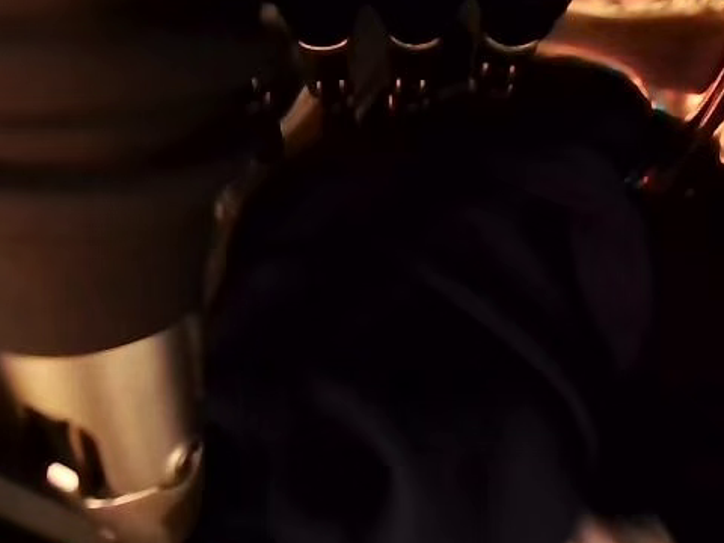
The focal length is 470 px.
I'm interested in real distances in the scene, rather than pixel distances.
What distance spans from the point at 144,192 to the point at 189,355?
2.9 centimetres

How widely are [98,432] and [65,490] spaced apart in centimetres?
1.4

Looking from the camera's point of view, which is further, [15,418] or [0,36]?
[15,418]

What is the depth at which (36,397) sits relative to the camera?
0.226 feet

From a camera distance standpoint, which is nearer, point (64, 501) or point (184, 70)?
point (184, 70)

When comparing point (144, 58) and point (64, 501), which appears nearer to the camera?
point (144, 58)

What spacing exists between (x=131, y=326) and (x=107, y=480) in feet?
0.099

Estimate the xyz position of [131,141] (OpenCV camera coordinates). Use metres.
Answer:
(-0.027, -0.015, 0.054)

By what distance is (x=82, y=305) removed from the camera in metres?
0.062

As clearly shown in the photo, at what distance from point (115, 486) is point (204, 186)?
5.3 cm

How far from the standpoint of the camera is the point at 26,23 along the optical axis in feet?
0.142

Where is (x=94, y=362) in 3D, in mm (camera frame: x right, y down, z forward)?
(-38, 13, 66)

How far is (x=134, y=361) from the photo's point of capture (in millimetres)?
69

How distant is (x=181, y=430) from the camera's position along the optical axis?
3.13 inches

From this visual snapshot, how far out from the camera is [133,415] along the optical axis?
7.3cm

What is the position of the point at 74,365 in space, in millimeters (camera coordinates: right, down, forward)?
(-40, 13, 66)

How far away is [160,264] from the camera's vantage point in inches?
2.55

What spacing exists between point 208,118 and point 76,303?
0.098 feet

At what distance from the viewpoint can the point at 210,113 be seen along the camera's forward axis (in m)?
0.060

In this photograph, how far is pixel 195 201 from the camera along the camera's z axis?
64 millimetres
